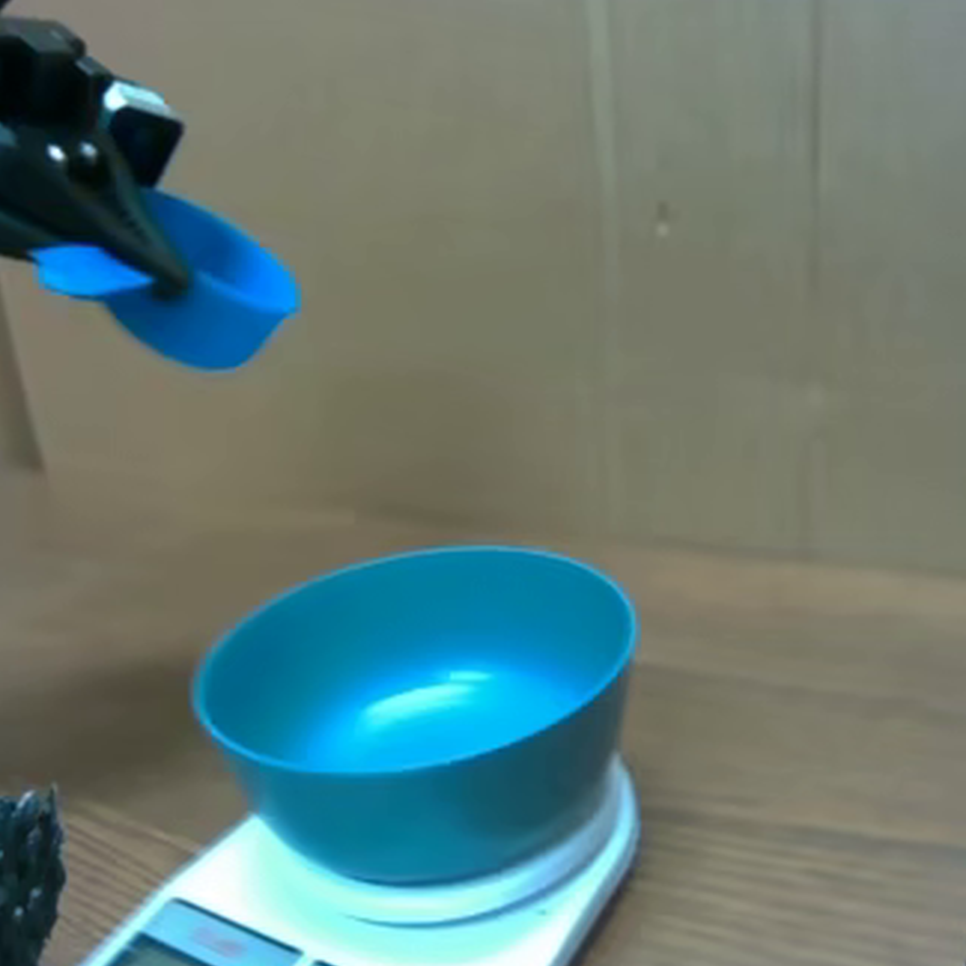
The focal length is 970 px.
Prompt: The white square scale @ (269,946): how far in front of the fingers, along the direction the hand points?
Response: 17.1 cm

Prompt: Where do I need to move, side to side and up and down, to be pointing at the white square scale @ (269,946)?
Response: left by 9.6 cm, down by 21.6 cm

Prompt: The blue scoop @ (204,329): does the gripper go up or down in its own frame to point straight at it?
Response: down

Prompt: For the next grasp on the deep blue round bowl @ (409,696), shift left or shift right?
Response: left

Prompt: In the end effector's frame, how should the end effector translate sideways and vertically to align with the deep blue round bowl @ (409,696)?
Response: left by 6.1 cm, down by 19.8 cm

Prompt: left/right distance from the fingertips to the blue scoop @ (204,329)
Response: left by 13.9 cm

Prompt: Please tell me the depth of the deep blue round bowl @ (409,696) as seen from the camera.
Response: 44.5 cm

